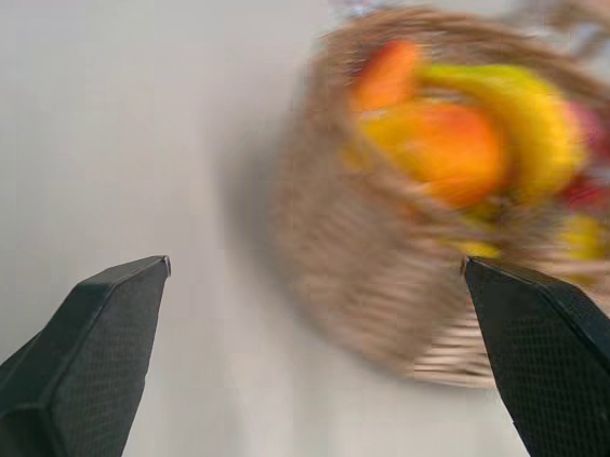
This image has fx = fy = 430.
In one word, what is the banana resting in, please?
Basket
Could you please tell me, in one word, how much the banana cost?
Unknown
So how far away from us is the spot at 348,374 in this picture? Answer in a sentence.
The depth is 21.5 cm.
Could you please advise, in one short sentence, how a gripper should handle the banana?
Please grip it gently around the middle so that it doesn't get bruised.
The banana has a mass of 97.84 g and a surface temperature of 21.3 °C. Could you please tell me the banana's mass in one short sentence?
The banana's mass is 97.84 g.
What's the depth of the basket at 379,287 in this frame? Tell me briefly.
Around 18.8 cm.
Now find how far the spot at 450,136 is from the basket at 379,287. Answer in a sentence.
It's about 7.9 cm.
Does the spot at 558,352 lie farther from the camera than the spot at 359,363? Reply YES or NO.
NO.
